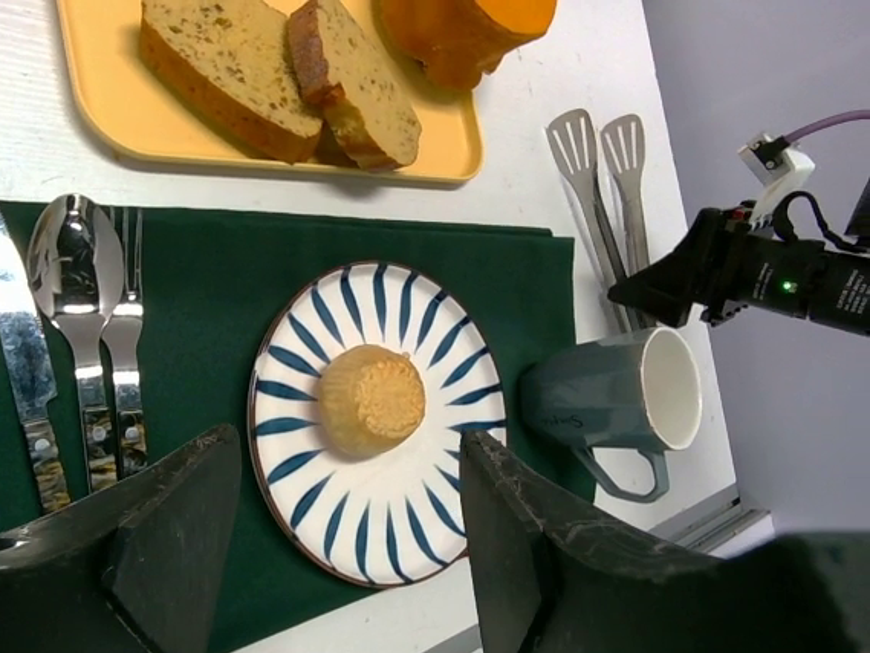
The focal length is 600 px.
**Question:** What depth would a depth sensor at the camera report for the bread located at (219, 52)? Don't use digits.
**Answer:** Thirty-three centimetres

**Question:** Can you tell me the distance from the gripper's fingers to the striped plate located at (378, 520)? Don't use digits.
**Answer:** Twenty-four centimetres

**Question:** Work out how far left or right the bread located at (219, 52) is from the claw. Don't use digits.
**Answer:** Left by eight centimetres

